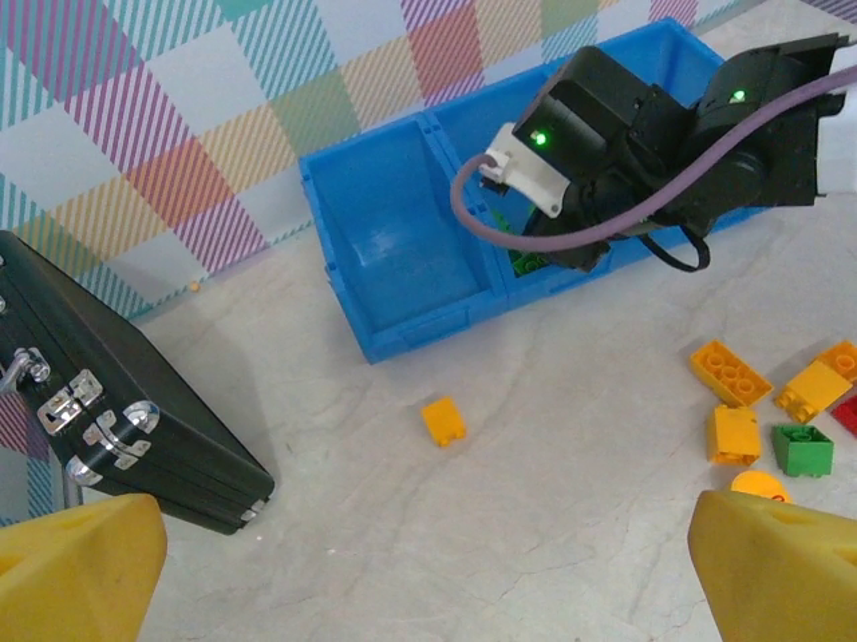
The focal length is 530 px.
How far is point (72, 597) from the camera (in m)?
0.07
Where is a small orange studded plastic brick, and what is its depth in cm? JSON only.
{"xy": [442, 417], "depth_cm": 49.2}
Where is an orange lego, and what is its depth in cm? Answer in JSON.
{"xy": [715, 364], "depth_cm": 47.8}
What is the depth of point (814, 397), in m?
0.43
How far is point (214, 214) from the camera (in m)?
0.65
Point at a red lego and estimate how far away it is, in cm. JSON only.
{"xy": [846, 411], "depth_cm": 43.8}
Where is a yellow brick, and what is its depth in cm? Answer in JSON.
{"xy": [733, 427], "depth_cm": 42.9}
